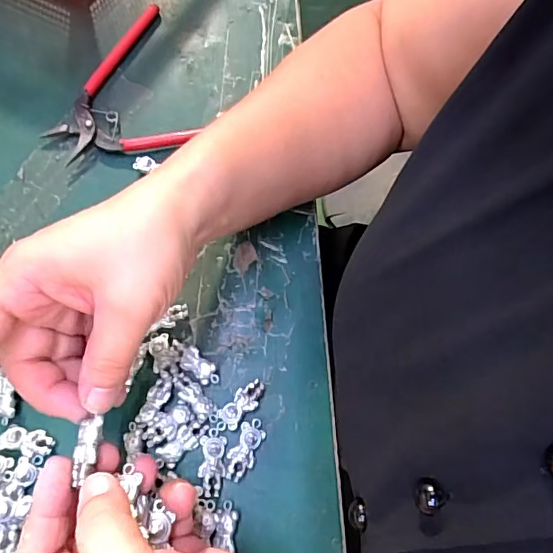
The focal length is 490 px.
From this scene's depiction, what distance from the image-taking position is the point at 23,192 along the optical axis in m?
0.329

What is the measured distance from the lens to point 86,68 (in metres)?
0.366

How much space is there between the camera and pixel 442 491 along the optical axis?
0.159 metres

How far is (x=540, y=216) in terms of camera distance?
15.6cm

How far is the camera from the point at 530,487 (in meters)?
0.136

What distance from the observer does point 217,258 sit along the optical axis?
315 millimetres

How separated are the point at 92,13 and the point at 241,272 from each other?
25.4 cm

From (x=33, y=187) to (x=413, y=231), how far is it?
25.8 cm

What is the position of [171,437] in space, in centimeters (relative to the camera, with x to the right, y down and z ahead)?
(-5.7, 8.7, 26.4)

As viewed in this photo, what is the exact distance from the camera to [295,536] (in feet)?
0.841

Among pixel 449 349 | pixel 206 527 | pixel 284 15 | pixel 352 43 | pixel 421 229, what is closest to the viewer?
pixel 449 349

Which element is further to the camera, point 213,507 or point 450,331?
point 213,507

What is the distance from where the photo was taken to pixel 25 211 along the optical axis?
323 mm

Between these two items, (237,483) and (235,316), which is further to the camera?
(235,316)

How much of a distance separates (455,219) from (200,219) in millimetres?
115

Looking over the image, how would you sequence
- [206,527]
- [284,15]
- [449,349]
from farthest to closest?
[284,15] > [206,527] > [449,349]

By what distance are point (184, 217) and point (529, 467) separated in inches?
6.41

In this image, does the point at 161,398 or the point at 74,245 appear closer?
the point at 74,245

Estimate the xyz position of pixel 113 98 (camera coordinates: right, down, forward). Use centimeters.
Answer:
(-11.9, -13.0, 35.7)

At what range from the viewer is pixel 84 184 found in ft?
1.084

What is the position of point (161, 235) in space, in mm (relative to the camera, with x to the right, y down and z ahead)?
(-50, -18, 215)

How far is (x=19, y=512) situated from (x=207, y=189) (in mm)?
188

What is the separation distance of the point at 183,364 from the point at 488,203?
0.185 meters
